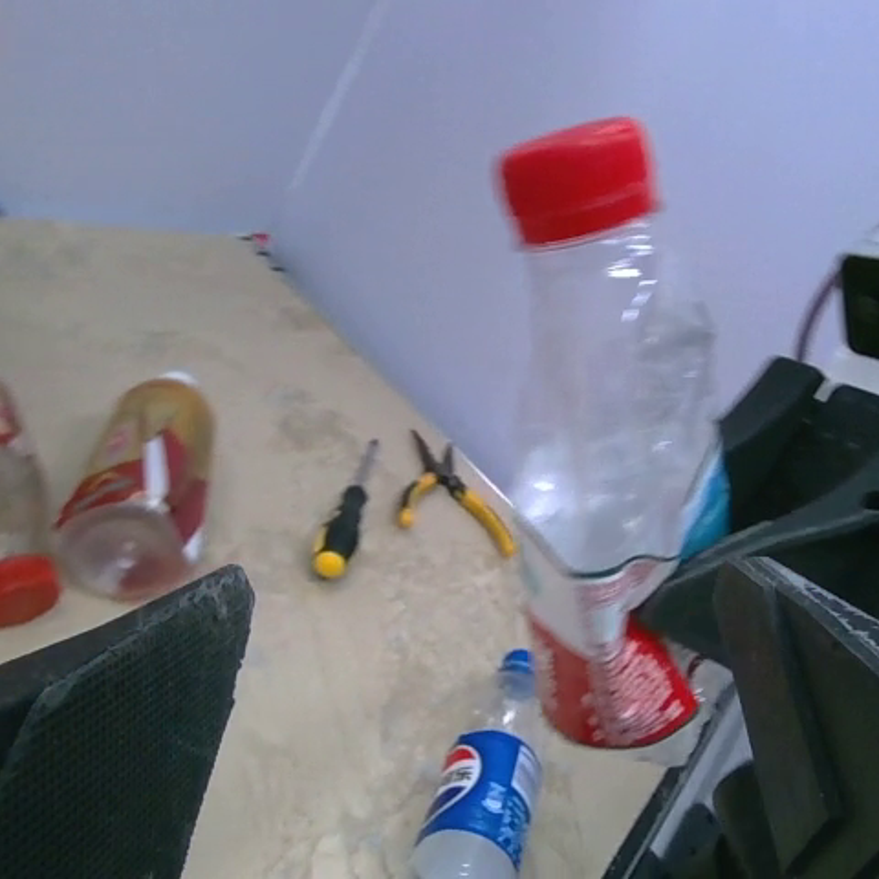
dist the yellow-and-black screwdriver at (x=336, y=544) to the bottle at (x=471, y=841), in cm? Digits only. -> 22.9
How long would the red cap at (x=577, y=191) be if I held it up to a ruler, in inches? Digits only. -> 1.2
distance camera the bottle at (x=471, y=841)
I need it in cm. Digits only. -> 39.5
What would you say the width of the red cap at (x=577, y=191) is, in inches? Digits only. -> 0.8
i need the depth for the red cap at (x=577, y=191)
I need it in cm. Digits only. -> 15.7
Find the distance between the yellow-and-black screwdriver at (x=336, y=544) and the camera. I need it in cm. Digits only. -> 55.0
